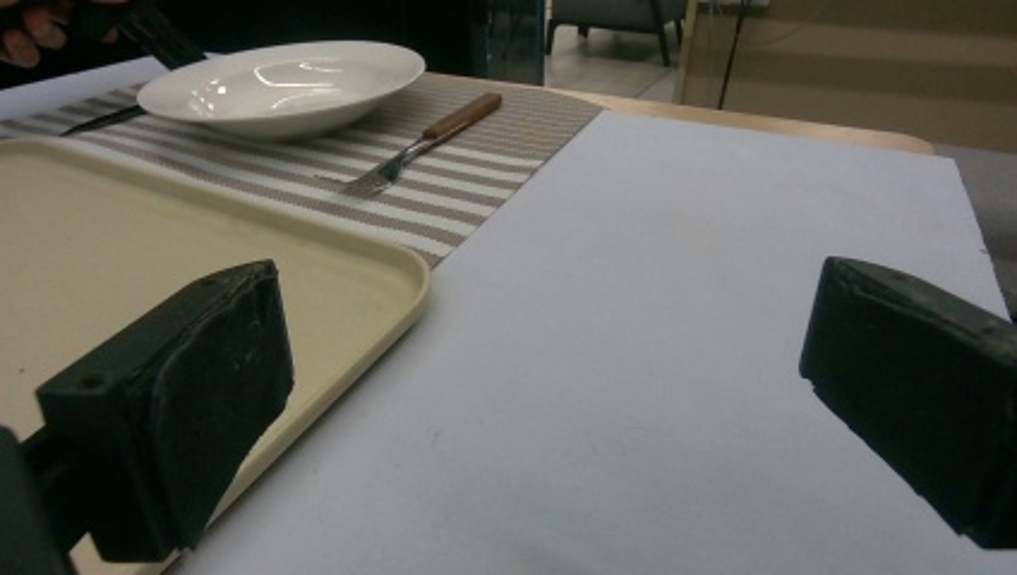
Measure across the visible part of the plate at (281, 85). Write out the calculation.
Real size ≈ 19.3 cm
Edge pixels: (145, 109), (421, 74)
Apparent size = sqrt((421 - 145)^2 + (109 - 74)^2) = 278 px
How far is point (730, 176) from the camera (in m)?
0.327
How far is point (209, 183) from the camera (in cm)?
33.7
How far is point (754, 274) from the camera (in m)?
0.244
